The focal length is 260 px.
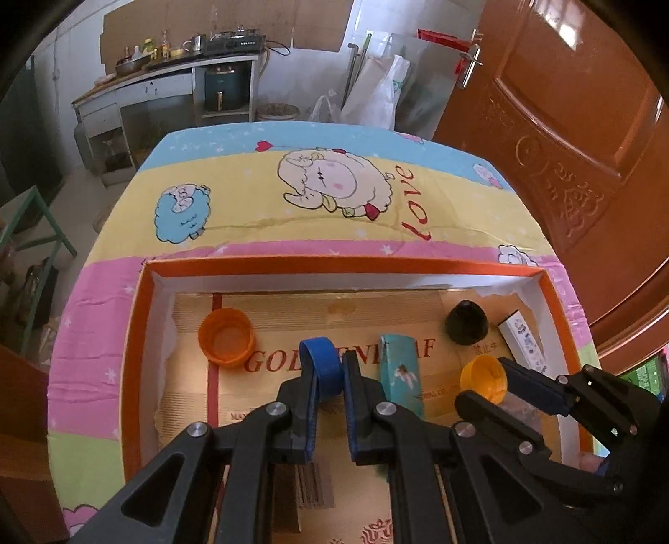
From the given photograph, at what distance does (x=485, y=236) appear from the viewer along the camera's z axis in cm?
23.0

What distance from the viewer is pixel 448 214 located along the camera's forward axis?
233 mm

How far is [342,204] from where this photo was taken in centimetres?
20.6

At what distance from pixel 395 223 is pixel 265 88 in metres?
1.774

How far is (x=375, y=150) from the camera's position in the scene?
275 millimetres

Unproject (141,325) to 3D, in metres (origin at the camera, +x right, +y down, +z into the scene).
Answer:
(-0.096, 0.017, 0.102)

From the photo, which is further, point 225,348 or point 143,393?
point 225,348

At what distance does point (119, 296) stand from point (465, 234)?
0.970 ft

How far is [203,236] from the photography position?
0.168 meters

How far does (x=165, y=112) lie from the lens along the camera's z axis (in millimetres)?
1064

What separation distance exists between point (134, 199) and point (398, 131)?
59.22 inches

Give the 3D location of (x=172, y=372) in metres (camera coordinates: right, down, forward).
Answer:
(-0.086, 0.043, 0.115)

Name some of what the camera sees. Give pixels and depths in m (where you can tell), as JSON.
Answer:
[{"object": "orange-rimmed cardboard box", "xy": [343, 265], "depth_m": 0.138}, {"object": "blue bottle cap", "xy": [323, 366], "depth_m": 0.106}, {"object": "brown door", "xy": [586, 126]}]

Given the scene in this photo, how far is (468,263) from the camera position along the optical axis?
0.501 ft

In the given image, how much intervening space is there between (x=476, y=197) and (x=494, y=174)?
0.140 meters

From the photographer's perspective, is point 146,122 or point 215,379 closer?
point 215,379

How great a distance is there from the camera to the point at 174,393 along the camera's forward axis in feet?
0.358

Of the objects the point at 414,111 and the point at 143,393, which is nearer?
the point at 143,393
